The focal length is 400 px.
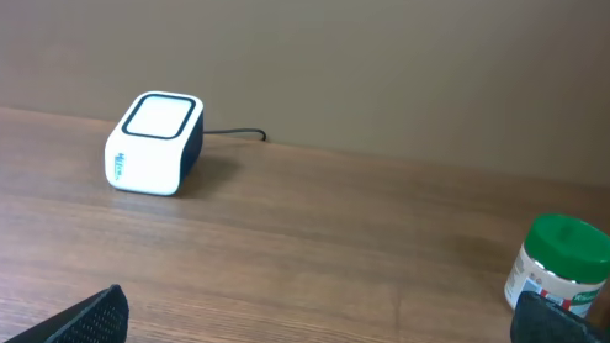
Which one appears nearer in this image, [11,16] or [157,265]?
[157,265]

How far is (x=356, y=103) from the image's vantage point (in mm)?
594

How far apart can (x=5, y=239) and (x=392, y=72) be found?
49.2 cm

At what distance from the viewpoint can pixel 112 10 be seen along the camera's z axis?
1.893 feet

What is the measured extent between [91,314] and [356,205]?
43.0 centimetres

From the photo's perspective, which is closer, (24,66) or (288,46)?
(288,46)

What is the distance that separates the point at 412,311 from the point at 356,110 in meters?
0.33

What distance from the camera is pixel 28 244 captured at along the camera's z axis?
0.38 meters

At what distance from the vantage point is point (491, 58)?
54.1 centimetres

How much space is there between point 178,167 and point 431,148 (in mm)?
374

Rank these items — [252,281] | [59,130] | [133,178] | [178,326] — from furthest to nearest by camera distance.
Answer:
[59,130] → [133,178] → [252,281] → [178,326]

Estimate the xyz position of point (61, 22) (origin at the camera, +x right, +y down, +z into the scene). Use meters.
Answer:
(-0.360, -0.220, 0.595)

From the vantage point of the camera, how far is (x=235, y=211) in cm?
46.2

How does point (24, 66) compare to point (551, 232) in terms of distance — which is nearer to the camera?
point (551, 232)

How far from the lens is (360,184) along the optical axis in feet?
1.78

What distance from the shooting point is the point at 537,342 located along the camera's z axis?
8.3cm

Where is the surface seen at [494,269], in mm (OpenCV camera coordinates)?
(198, 102, 410)

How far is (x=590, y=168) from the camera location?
1.951 ft

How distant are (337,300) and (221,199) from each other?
19.8 cm

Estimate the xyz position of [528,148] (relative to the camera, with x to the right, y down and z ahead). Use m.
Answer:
(0.340, -0.035, 0.593)

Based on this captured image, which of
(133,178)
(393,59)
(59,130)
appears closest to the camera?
(133,178)

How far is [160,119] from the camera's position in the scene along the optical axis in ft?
1.61

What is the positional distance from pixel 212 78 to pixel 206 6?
4.00 inches
